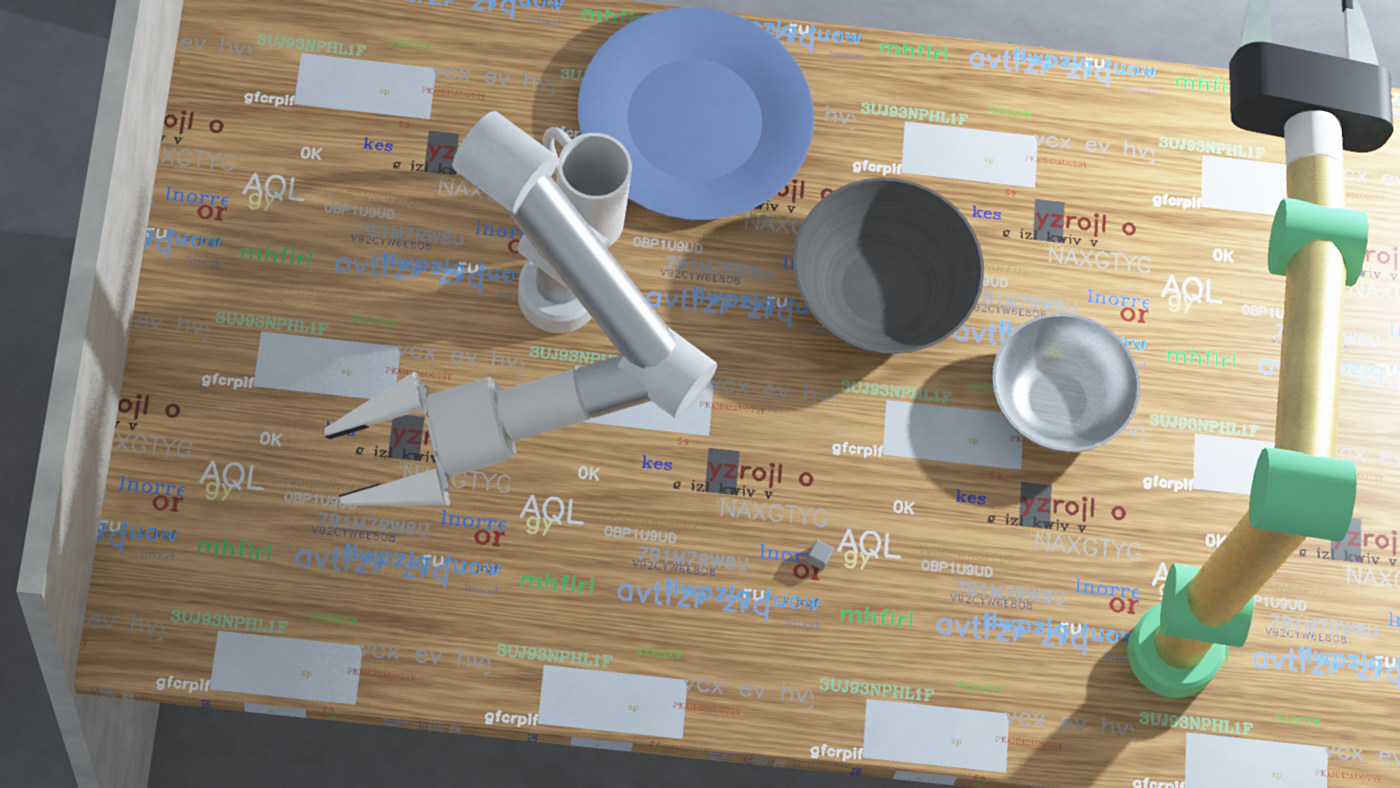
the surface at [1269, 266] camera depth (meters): 2.8
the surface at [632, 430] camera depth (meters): 3.0
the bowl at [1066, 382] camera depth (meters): 3.1
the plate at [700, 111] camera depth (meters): 3.2
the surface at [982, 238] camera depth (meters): 3.1
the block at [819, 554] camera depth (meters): 3.0
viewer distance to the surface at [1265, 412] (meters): 3.1
